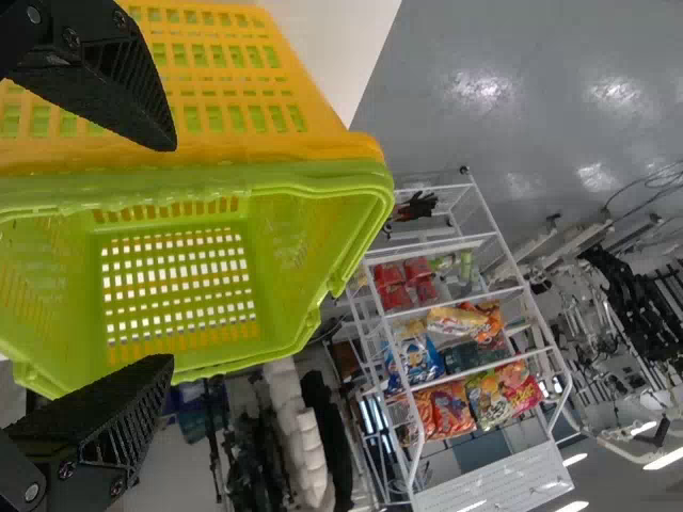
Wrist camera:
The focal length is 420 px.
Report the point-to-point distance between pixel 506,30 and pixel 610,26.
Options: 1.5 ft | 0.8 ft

1.5 ft

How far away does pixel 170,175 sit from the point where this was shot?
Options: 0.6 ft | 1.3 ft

0.6 ft

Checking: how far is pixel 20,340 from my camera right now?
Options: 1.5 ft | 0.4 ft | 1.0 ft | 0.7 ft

1.0 ft

